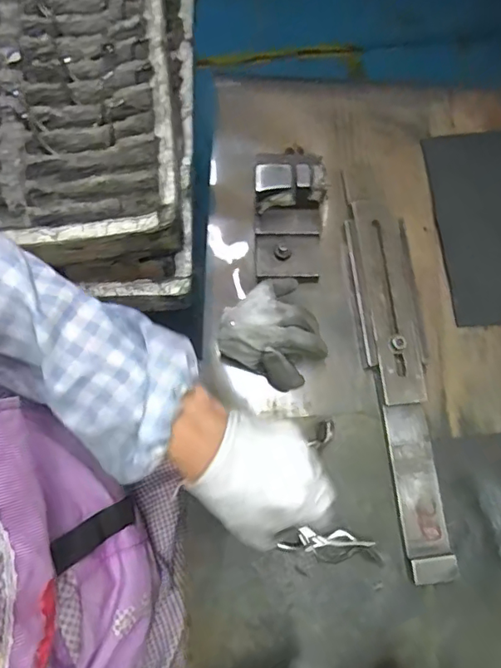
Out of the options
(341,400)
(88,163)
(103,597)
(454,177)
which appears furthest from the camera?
(88,163)

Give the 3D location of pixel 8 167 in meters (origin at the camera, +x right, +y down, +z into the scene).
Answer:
(-0.283, -0.195, 0.614)

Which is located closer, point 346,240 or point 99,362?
point 99,362

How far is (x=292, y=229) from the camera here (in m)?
0.51

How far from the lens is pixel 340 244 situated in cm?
51.6

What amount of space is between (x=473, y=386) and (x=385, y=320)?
0.11 m

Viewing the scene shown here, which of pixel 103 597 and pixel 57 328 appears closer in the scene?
pixel 57 328

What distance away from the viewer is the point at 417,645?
1.460 ft

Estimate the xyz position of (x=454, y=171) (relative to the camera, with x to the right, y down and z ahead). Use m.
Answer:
(0.215, -0.171, 0.551)

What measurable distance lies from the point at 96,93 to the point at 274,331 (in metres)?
0.43

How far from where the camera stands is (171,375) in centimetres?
34.6

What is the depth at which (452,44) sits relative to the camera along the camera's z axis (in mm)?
1652

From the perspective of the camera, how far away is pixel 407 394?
481mm

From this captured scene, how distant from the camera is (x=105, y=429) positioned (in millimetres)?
363

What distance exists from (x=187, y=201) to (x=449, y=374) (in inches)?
15.84

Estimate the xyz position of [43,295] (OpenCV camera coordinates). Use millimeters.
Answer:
(-136, -25, 345)

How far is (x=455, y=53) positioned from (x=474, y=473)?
64.13 inches

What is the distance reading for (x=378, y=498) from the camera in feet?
1.55

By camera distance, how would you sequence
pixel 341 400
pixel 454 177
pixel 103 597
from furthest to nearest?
pixel 454 177
pixel 341 400
pixel 103 597

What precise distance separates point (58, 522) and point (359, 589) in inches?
10.24

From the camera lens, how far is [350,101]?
0.59 metres

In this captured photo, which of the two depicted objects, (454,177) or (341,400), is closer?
(341,400)

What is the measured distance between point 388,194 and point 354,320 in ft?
0.46
